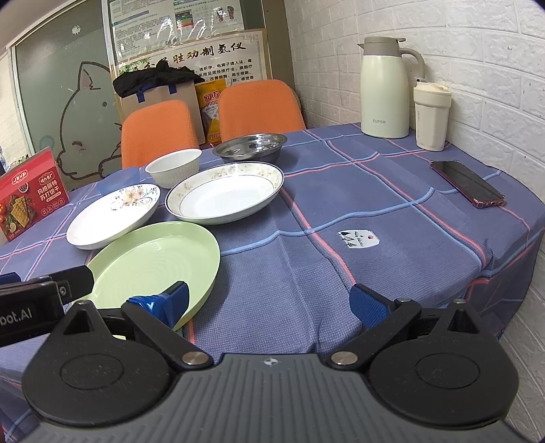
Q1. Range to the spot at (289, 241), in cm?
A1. 27 cm

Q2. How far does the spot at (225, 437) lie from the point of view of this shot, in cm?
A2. 3 cm

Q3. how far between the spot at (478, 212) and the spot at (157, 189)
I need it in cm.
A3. 49 cm

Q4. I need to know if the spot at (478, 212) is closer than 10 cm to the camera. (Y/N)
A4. N

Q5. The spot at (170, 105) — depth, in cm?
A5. 92 cm

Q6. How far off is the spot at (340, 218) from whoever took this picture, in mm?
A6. 298 mm

